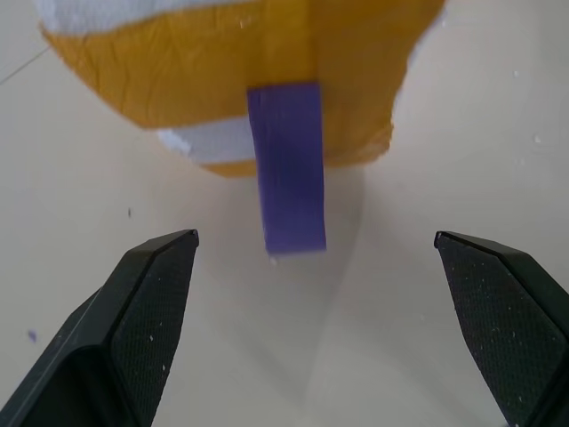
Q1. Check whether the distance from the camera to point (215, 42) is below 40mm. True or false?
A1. false

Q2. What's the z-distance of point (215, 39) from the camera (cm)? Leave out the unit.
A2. 8.1

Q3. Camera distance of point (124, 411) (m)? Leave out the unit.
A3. 0.062

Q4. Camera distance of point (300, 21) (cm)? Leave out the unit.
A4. 7.7

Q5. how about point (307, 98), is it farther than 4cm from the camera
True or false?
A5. true

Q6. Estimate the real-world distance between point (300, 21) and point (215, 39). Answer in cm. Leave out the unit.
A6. 2.0

